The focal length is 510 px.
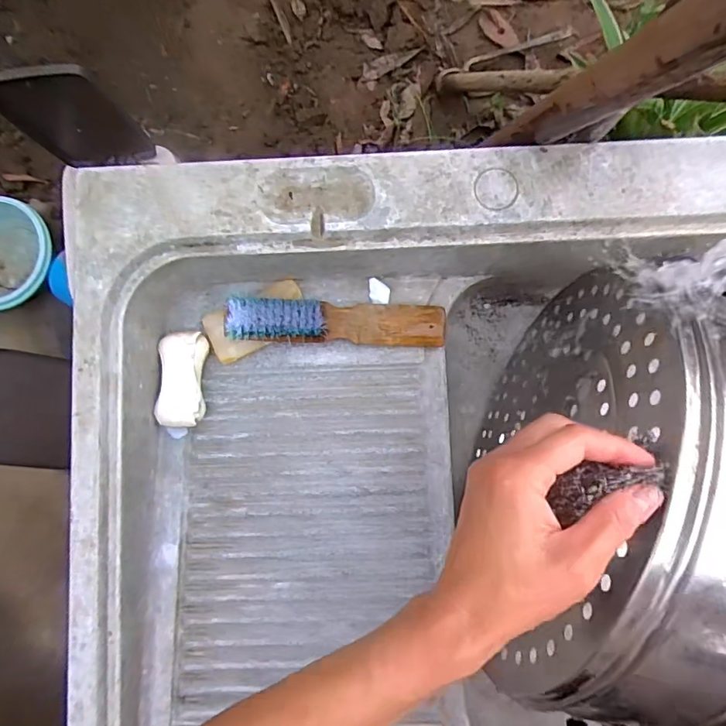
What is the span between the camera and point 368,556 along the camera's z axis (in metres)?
0.463

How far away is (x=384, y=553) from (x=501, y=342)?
28.0 centimetres

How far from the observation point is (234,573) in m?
0.468

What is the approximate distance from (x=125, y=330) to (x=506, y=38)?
139.3cm

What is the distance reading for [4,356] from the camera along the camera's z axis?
0.759 meters

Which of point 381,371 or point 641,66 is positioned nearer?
point 641,66

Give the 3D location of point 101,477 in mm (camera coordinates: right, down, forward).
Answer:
(-216, 95, 420)

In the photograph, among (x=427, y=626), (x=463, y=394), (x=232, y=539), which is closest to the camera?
(x=427, y=626)

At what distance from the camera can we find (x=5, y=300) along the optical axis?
126.5 centimetres

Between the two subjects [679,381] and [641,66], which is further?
[679,381]

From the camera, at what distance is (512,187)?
424 millimetres

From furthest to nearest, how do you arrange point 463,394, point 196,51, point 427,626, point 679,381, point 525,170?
point 196,51, point 463,394, point 525,170, point 679,381, point 427,626

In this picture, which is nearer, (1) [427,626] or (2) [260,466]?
(1) [427,626]

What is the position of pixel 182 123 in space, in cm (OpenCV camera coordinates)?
(-48.7, -64.6, 137.6)

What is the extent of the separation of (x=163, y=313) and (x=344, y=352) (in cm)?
17.8

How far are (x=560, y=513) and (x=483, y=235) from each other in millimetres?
246

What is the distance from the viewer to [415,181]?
42.7cm

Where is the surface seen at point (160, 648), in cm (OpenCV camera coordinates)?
(-18.1, 25.6, 45.7)

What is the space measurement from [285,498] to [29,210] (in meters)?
1.134

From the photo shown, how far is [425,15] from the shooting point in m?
1.413

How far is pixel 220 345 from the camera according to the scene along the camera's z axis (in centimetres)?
50.3

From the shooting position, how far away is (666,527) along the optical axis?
25.8 centimetres

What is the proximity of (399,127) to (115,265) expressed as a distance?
108.0 cm
